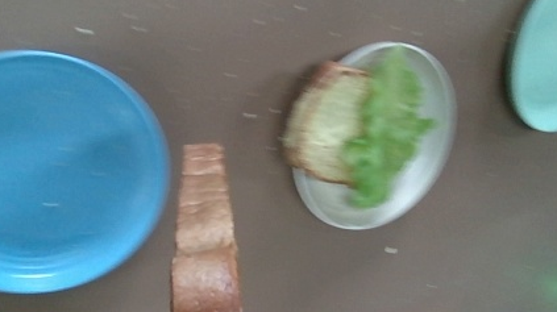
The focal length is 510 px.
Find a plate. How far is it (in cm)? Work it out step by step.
Location: (28, 161)
Endpoints: (25, 52), (25, 292)
Size in pixels = 292 − 52 = 240 px
Real size ≈ 19.5 cm
Depth = focal length × real size / size in pixels = 510 × 19.5 / 240 = 41.4 cm
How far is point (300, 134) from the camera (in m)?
0.46
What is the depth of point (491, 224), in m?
0.70
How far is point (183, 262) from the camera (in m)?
0.13
